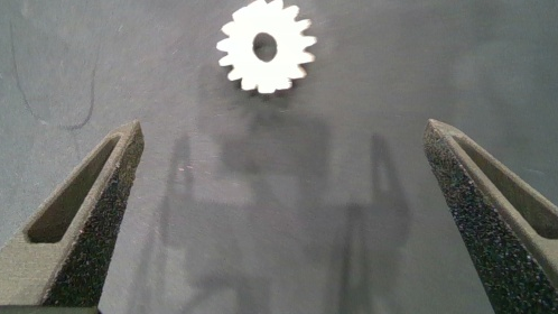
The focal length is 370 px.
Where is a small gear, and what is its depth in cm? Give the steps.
Location: (264, 18)
Edges: (255, 1), (277, 88)
Size in pixels = √((277 - 255)² + (88 - 1)²) = 90 px
Physical size ≈ 4.0 cm
Distance = focal length × physical size / size in pixels = 370 × 4.0 / 90 = 16.4 cm
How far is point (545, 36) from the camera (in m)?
0.182
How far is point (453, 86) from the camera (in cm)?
18.6
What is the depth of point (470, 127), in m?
0.187
